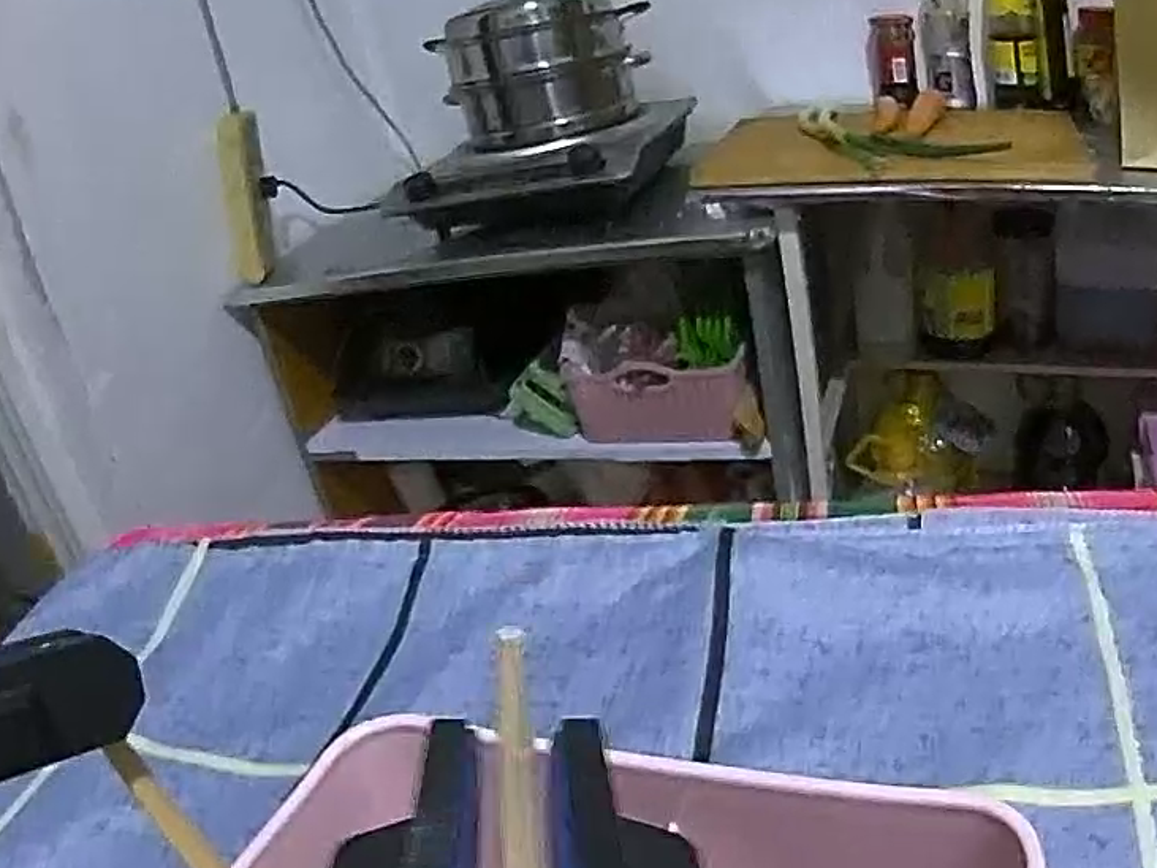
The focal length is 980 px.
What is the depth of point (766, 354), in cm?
104.4
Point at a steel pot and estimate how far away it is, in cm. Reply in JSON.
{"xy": [542, 62], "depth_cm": 111.4}
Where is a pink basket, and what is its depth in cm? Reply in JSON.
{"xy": [630, 406], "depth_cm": 117.1}
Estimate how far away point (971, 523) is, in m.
0.41
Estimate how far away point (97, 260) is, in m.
1.09
